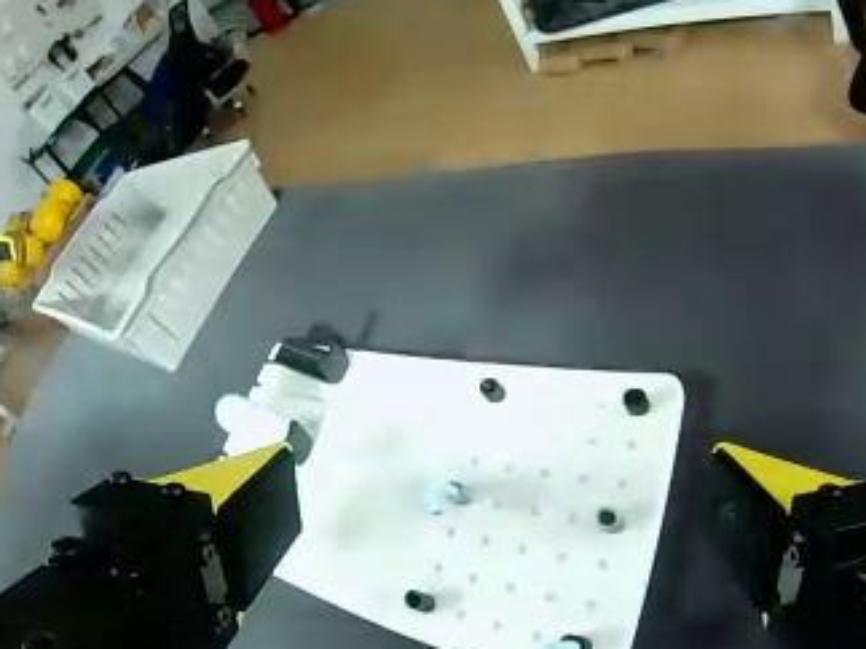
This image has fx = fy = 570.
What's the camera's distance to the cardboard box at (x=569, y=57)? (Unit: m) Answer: Close to 2.007 m.
